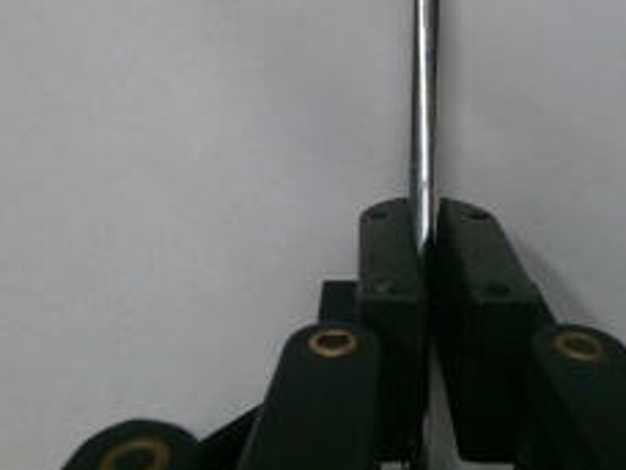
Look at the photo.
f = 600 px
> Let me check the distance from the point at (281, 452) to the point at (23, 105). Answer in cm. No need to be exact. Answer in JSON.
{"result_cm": 10}
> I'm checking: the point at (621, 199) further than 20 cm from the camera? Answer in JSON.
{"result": false}
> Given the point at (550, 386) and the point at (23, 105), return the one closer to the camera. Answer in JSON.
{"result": "point at (550, 386)"}
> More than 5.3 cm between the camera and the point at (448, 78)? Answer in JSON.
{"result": true}
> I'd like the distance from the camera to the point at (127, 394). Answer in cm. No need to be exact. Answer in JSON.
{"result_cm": 11}
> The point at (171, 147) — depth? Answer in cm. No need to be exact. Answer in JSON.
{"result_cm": 12}
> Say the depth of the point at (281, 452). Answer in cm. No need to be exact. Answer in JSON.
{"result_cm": 5}
